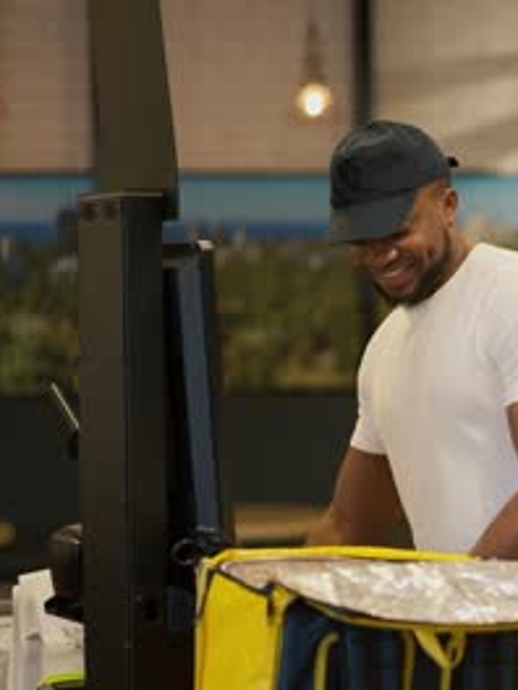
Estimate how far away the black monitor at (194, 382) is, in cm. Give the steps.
Opposite edges: (192, 240), (204, 554)
Actual size ≈ 39.6 cm
Size in pixels = √((204 - 192)² + (554 - 240)²) = 314 px
Focal length ≈ 2410 px
Depth = focal length × actual size / size in pixels = 2410 × 39.6 / 314 = 303.9 cm
